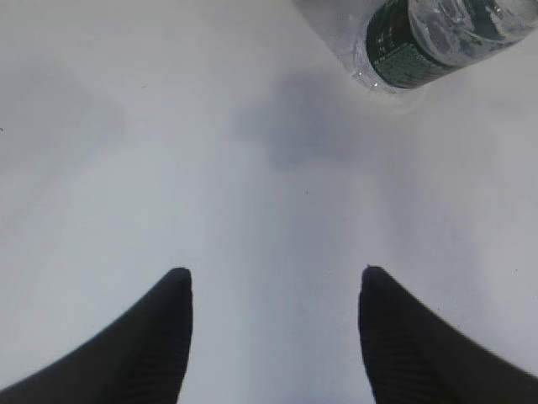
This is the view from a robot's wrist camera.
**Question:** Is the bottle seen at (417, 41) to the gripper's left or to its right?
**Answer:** right

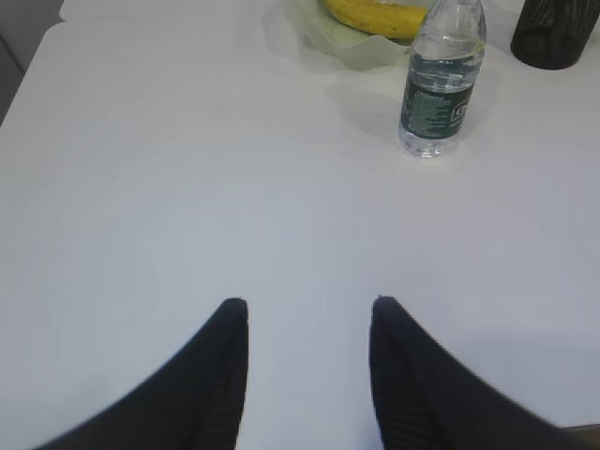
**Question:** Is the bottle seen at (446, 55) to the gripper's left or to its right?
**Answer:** right

